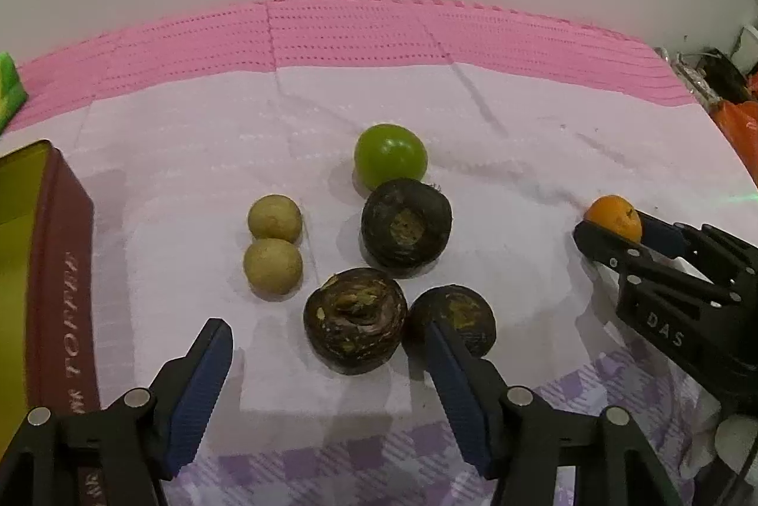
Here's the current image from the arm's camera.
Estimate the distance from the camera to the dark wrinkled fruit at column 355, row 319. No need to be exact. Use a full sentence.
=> Relative to the camera, the dark wrinkled fruit at column 355, row 319 sits at a depth of 128 mm.
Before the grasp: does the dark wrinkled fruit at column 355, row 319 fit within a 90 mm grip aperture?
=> Yep.
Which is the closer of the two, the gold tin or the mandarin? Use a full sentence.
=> From the camera's viewpoint, the closer of the gold tin and the mandarin is the gold tin.
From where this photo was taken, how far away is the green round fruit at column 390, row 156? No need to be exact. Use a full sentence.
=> The green round fruit at column 390, row 156 sits 165 mm from the camera.
